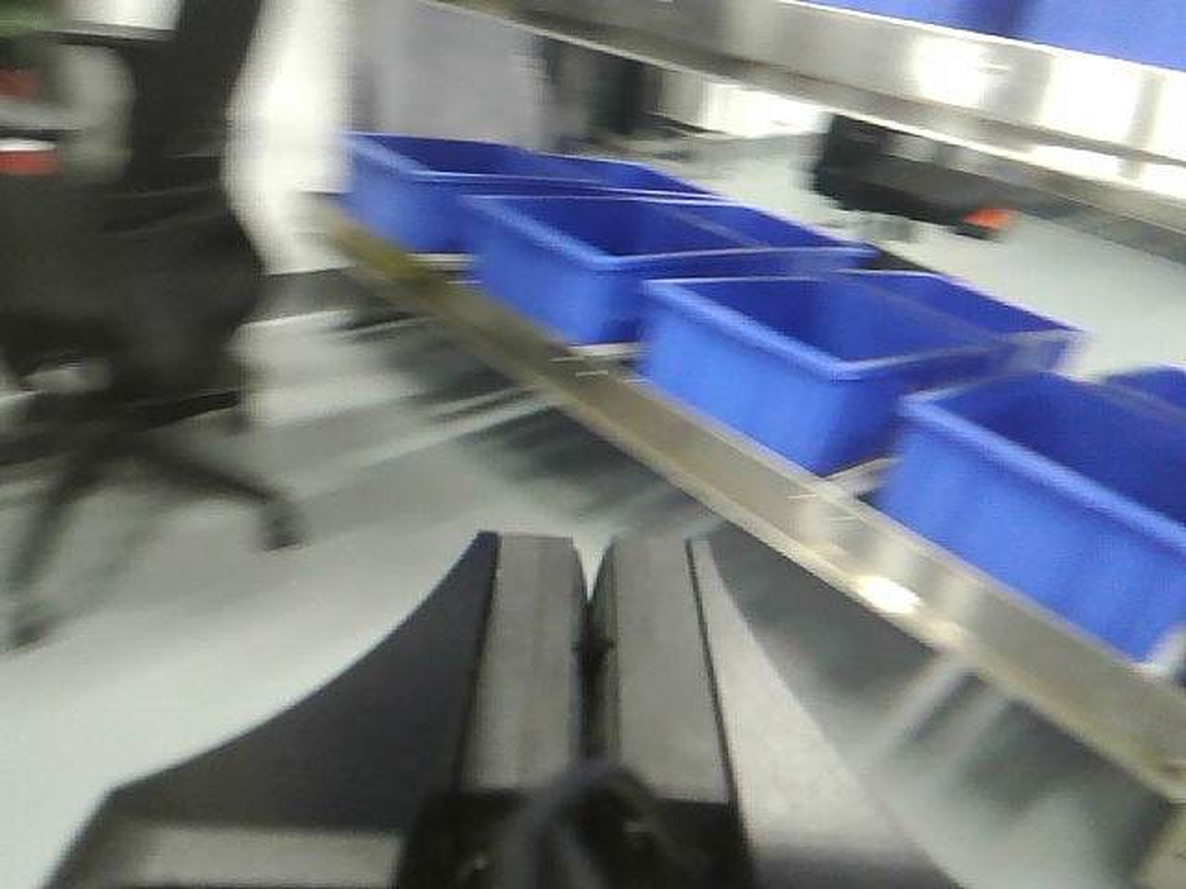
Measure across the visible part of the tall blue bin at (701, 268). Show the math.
Physical span ≈ 69.4 cm
Endpoints: (475, 272), (844, 267)
Span in pixels = √((844 - 475)² + (272 - 267)²) = 369 px
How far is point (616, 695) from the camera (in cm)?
8.8
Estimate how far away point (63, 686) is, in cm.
121.7
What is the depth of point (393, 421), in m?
2.025
